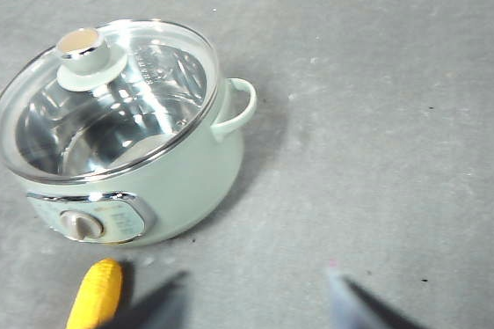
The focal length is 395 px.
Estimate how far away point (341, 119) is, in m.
0.521
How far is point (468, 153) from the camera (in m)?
0.461
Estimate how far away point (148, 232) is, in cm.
40.1
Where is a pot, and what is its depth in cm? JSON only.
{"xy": [123, 134], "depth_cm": 49.2}
